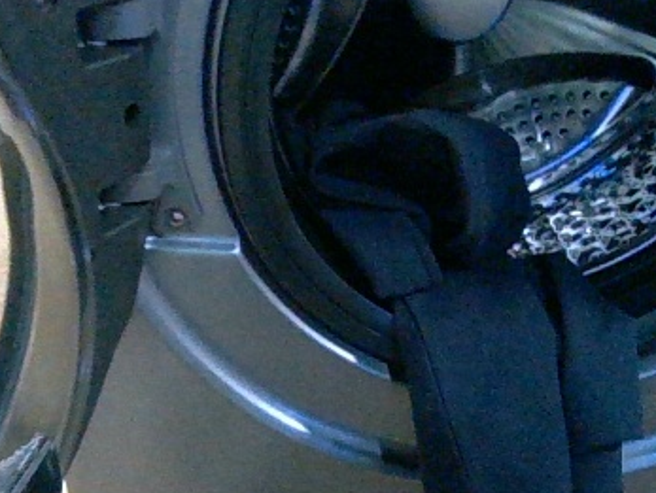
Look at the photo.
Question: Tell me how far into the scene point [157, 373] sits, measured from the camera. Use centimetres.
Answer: 43.1 cm

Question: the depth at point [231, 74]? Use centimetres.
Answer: 36.1 cm

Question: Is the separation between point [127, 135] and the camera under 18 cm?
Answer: no

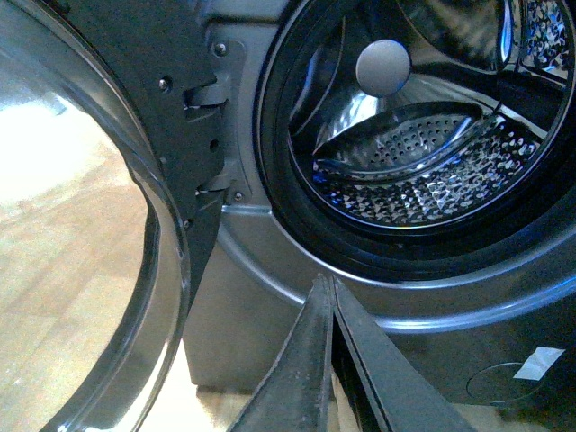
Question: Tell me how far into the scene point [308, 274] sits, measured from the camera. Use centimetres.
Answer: 43.5 cm

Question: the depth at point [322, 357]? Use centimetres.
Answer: 6.9 cm

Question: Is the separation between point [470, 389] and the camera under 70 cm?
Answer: yes

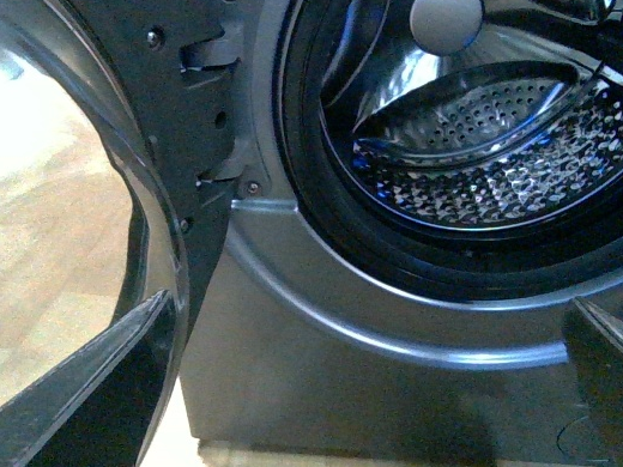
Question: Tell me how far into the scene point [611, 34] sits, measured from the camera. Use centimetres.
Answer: 67.5 cm

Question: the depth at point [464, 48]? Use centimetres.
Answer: 72.9 cm

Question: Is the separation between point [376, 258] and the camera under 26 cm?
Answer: no

